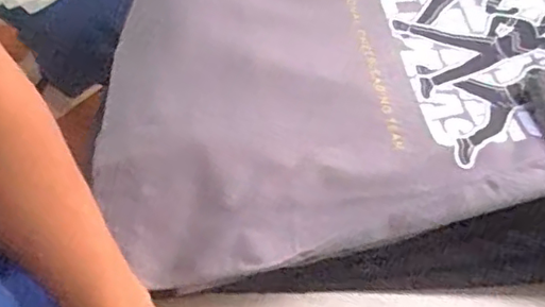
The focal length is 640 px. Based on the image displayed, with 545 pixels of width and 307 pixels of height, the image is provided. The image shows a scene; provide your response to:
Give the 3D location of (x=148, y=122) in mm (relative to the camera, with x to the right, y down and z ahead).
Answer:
(-131, -32, 663)

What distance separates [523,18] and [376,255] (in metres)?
0.382

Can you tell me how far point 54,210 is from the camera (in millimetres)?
395

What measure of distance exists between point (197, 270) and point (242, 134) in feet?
0.512

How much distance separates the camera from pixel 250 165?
2.079 ft

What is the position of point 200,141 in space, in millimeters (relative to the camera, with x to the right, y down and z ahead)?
(-74, -12, 646)

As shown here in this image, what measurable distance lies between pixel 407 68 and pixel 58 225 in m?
0.481

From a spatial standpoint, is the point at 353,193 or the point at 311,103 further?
the point at 311,103

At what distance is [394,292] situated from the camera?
24.20 inches

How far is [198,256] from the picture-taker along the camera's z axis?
576mm

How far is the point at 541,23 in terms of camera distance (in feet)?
2.588

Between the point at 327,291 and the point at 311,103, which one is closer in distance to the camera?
the point at 327,291

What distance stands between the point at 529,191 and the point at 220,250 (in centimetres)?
29.6

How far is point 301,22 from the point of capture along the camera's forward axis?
77.7 centimetres

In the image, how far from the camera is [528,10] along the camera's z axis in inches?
31.88

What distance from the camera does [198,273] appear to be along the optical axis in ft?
1.870

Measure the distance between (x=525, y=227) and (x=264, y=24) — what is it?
0.363m

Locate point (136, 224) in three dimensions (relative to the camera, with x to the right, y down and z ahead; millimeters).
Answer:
(-128, 66, 595)

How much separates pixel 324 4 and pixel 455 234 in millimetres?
335

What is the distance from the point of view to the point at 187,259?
57.6cm
